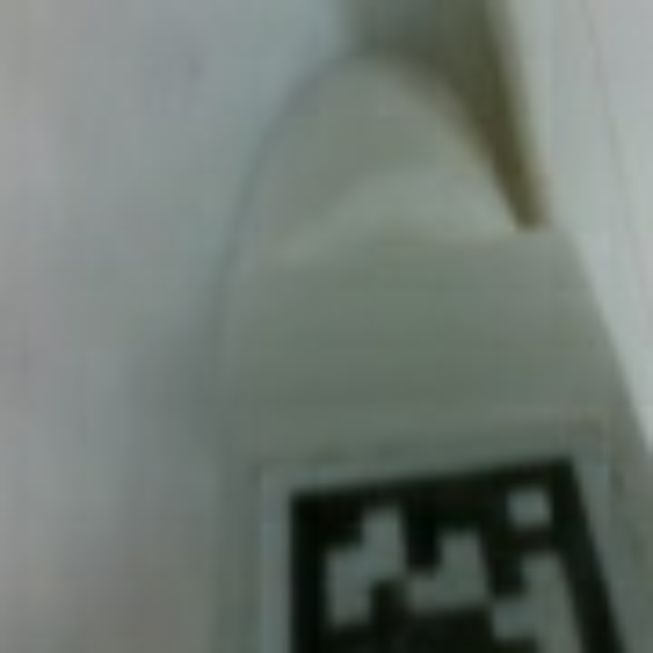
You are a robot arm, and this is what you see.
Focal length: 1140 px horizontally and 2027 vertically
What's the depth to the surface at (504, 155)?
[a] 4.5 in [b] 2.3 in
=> [a] 4.5 in
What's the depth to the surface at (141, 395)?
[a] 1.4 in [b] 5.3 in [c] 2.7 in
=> [b] 5.3 in
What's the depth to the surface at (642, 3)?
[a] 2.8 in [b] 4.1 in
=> [b] 4.1 in
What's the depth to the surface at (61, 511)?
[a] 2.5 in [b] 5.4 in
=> [b] 5.4 in
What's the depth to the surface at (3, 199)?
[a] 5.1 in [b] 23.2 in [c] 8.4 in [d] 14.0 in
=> [a] 5.1 in
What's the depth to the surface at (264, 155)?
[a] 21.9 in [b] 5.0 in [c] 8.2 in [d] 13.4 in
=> [b] 5.0 in
